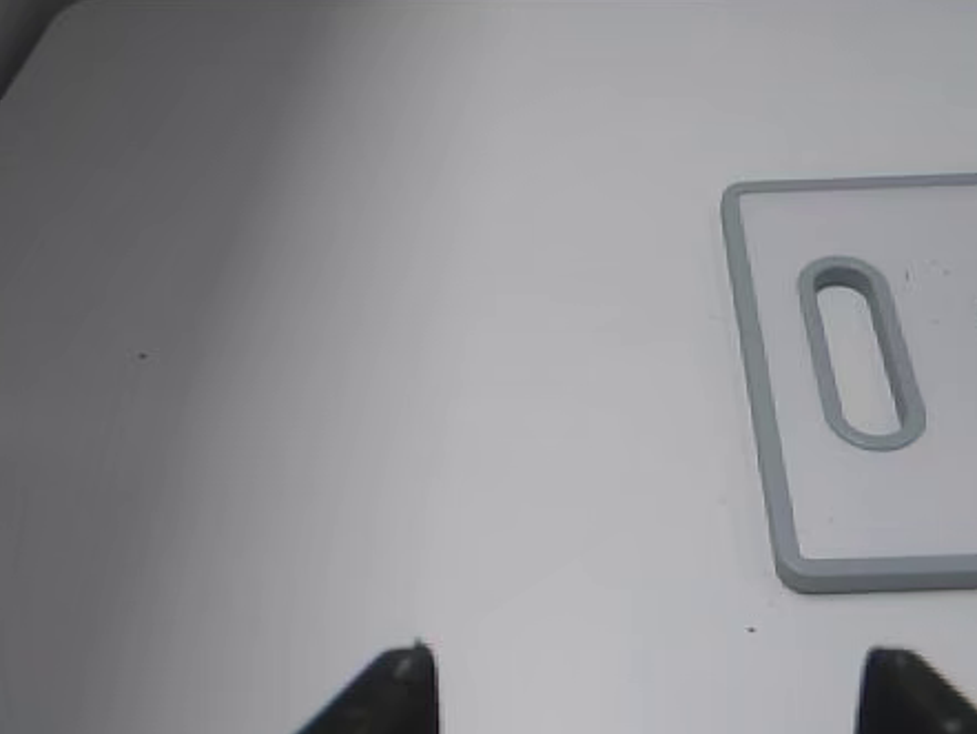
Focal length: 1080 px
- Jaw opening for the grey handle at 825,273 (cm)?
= 4.1
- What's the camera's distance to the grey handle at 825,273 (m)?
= 0.493
